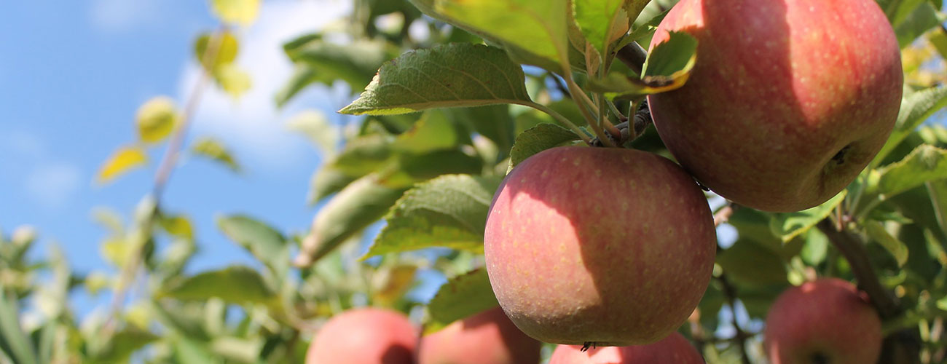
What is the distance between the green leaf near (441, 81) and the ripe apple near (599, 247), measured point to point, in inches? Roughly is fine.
3 in
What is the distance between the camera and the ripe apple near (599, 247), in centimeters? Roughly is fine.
36 cm
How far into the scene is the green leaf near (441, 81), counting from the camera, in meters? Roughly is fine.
0.39 m
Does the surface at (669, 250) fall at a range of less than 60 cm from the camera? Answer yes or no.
yes
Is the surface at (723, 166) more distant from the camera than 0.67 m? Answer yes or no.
no
